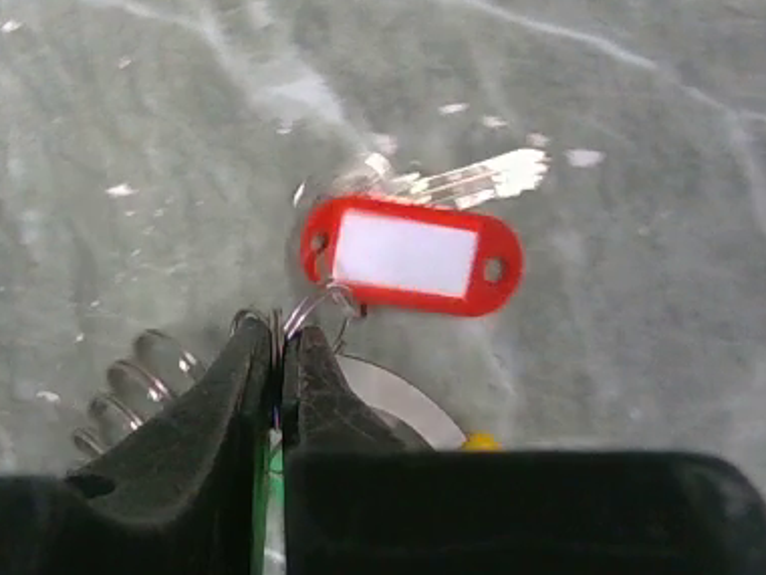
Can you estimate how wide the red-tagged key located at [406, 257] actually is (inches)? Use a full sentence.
The red-tagged key located at [406, 257] is approximately 0.8 in in width.
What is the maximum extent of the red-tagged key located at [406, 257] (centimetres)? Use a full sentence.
Along its longest axis, the red-tagged key located at [406, 257] measures 4.8 cm.
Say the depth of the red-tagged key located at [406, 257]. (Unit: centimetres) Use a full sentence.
In camera coordinates, the red-tagged key located at [406, 257] has a depth of 16.5 cm.
